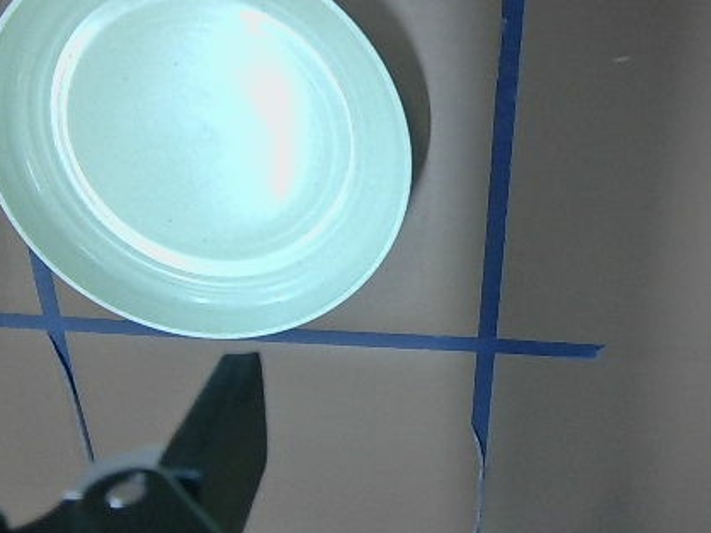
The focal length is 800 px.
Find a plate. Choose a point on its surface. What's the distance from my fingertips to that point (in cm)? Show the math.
Where the fingertips would meet: pixel (501, 368), depth ≈ 15.9 cm
Plate: pixel (194, 138), depth ≈ 37.5 cm
Forward = object depth - fingertip depth = 37.5 - 15.9 = 21.6 cm
Right of the fingertips ≈ -12.9 cm
Down from the fingertips ≈ -5.6 cm
Straight-line distance = √(forward² + right² + down²) = √(21.6² + (-12.9)² + (-5.6)²) = 25.8 cm
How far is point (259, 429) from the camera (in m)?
0.14
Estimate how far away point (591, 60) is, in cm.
35.7
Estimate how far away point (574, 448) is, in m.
0.46
